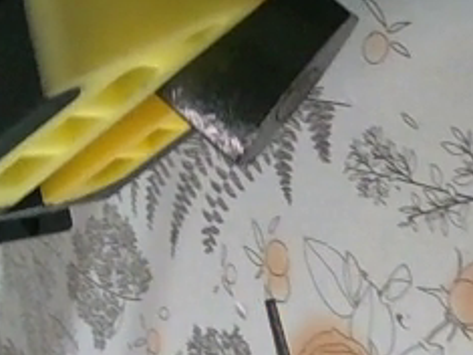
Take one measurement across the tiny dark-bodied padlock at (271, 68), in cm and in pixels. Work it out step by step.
Physical size ≈ 1.6 cm
Opposite edges: (230, 34), (305, 96)
Size in the image = √((305 − 230)² + (96 − 34)²) = 97 px
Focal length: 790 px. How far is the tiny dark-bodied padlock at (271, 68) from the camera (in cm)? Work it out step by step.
Distance from the camera = focal length × physical size / size in the image = 790 × 1.6 / 97 = 13.0 cm
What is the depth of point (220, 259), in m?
0.244
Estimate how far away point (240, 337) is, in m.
0.236
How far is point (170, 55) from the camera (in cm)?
12.0
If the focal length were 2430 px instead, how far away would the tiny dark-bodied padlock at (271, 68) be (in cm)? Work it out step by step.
Distance from the camera = focal length × physical size / size in the image = 2430 × 1.6 / 97 = 40.1 cm
